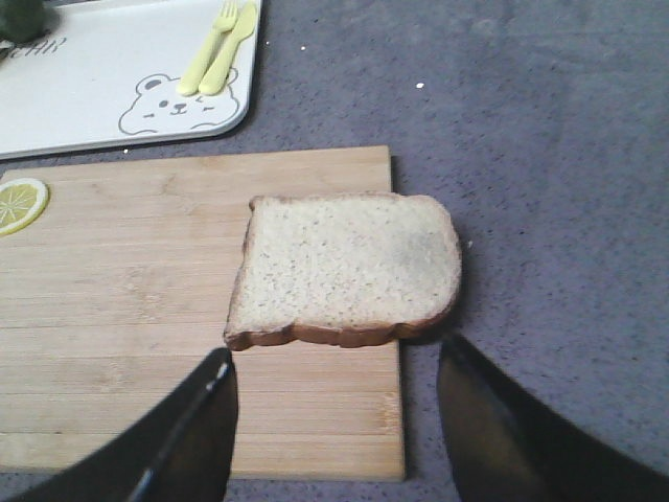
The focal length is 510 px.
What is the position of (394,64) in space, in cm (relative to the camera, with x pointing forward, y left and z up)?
(49.3, -6.0, 16.6)

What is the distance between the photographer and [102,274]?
0.359 m

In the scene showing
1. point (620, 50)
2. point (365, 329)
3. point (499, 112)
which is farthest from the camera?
point (620, 50)

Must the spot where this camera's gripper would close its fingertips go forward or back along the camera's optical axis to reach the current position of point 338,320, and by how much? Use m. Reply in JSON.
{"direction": "forward", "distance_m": 0.178}

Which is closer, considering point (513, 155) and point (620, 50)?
point (513, 155)

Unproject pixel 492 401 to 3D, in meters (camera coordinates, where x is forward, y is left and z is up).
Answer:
(0.086, -0.027, -0.027)

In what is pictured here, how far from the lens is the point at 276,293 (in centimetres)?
31.2

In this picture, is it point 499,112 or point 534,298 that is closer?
point 534,298

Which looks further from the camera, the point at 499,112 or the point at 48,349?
the point at 499,112

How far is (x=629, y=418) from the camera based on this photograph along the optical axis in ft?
0.893

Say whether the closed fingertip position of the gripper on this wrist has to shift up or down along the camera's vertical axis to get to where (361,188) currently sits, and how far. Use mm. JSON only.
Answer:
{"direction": "up", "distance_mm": 69}

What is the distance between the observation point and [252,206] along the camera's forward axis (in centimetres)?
35.8

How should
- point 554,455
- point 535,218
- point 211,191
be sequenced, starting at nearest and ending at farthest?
point 554,455, point 535,218, point 211,191

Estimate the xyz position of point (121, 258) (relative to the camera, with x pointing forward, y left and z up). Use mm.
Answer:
(365, 148, -14)

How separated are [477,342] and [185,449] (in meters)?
0.256

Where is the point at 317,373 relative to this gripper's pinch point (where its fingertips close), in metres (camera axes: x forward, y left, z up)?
(0.178, 0.011, -0.045)

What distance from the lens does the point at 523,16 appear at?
20.20 inches

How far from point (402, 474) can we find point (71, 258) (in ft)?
0.881

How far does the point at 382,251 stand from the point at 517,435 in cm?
24.5

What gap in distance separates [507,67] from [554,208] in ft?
0.553

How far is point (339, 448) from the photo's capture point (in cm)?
26.8

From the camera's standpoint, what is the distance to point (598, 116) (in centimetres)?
41.3

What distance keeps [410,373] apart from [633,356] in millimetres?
125

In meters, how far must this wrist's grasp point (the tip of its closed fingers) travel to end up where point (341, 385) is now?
0.179

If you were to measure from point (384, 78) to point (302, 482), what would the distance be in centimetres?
35.2

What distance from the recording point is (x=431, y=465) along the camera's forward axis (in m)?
0.271

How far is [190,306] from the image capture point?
13.15 inches
